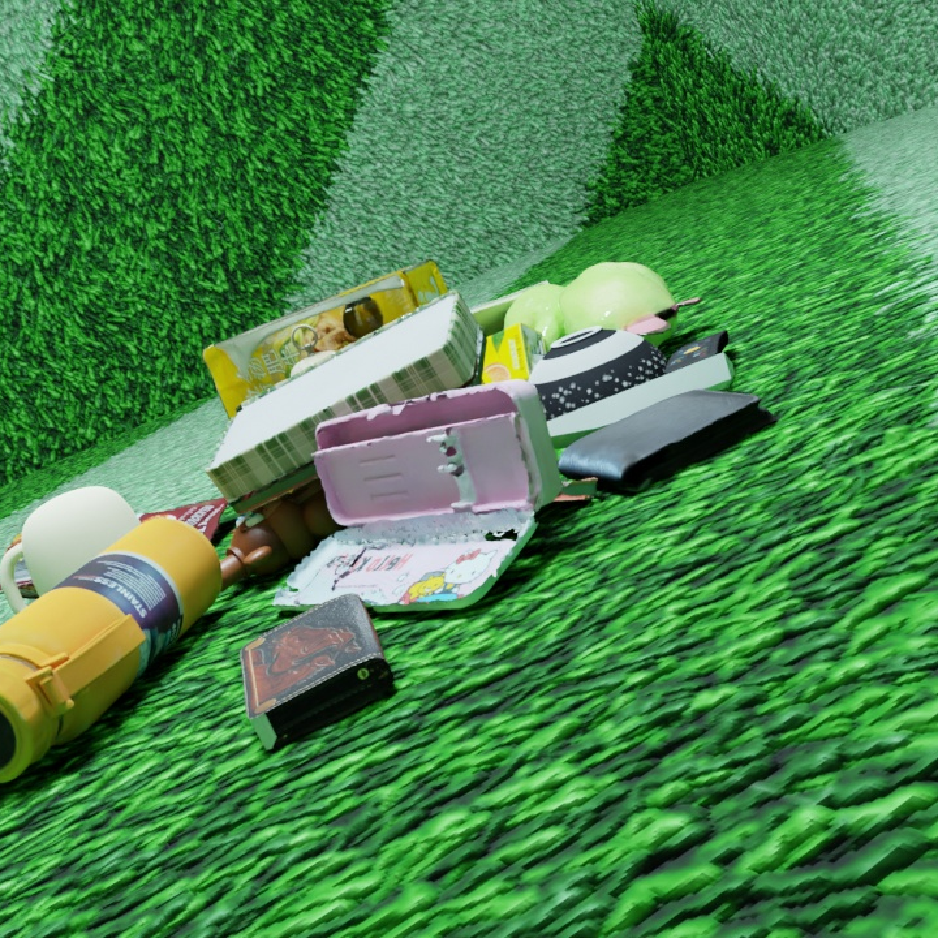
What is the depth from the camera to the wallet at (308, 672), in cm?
60.1
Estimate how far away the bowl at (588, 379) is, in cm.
93.1
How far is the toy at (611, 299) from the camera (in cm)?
113.1
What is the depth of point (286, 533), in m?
0.837
